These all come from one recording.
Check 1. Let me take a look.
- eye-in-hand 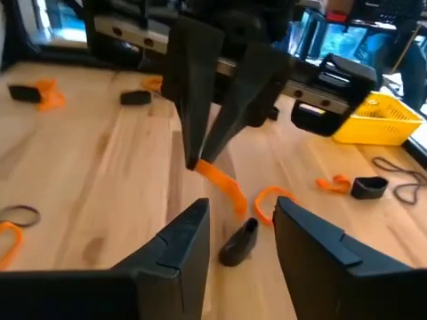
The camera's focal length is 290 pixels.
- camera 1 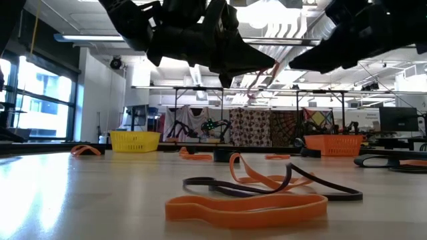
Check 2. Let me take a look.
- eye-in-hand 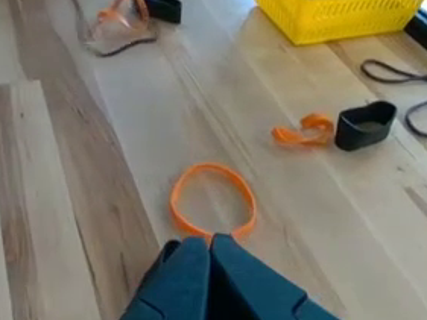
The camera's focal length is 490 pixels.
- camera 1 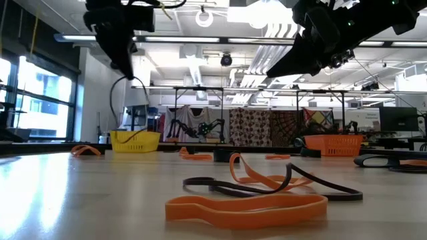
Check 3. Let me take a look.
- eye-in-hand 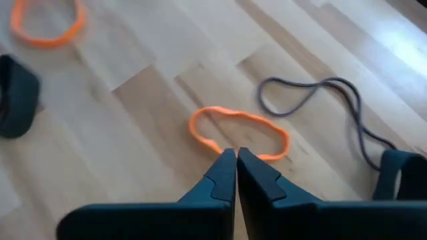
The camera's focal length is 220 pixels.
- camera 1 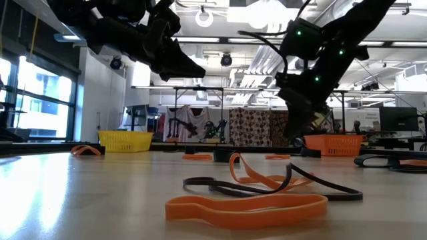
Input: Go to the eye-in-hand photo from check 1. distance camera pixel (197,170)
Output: Around 138 millimeters.
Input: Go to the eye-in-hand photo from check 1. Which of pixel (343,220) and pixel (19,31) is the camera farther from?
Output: Probably pixel (19,31).
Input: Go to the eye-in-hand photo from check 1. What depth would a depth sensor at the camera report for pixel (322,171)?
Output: Close to 420 millimeters.
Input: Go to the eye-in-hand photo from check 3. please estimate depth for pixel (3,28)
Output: 176 millimeters, roughly.
